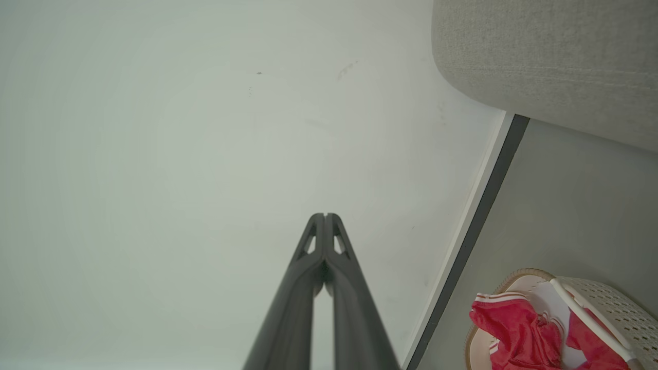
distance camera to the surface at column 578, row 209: 439 mm
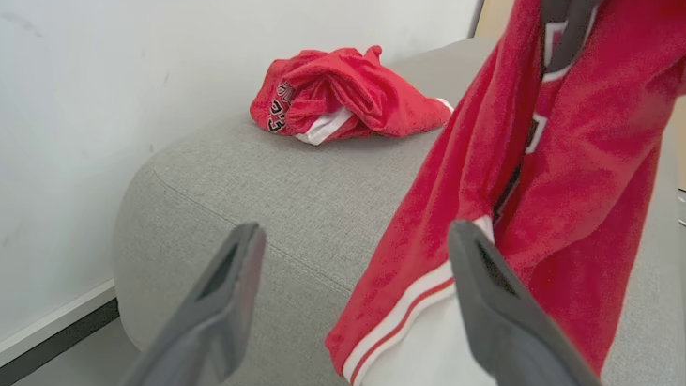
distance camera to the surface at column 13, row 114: 465 mm
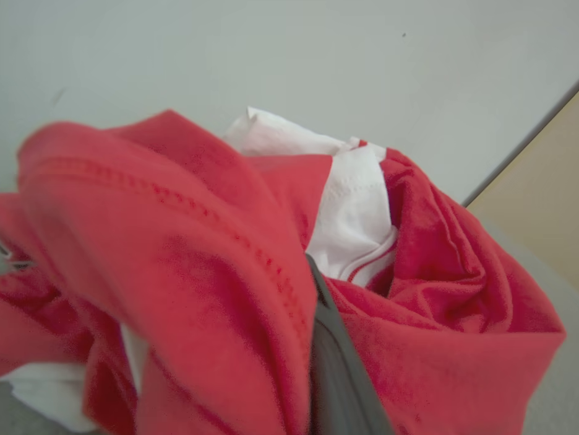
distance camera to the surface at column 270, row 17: 295 mm
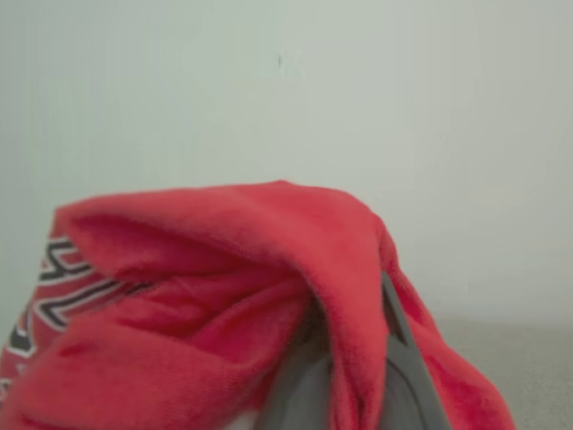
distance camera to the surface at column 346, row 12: 482 mm
